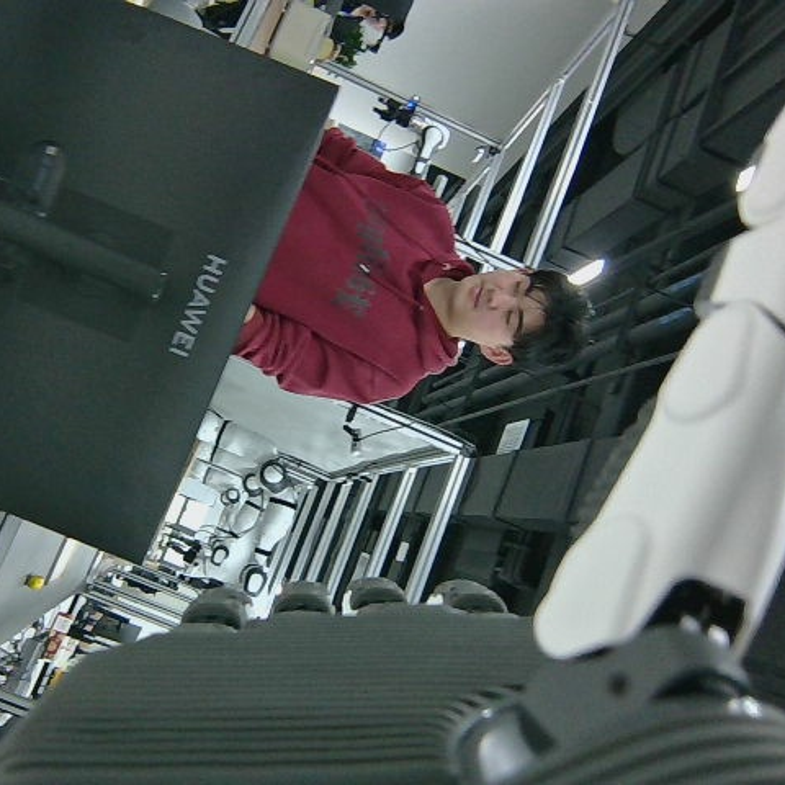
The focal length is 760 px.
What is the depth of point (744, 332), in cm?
10.9
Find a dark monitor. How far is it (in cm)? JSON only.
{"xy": [48, 391], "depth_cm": 76.2}
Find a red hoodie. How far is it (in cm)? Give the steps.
Location: (345, 327)
Edge pixels: (327, 396), (418, 181)
Size in the image = sqrt((418 - 327)^2 + (396 - 181)^2) = 233 px
True size: about 48.5 cm
Depth = focal length * true size / size in the image = 760 * 48.5 / 233 = 158.2 cm
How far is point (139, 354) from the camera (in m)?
0.764
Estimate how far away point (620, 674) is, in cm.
9.0
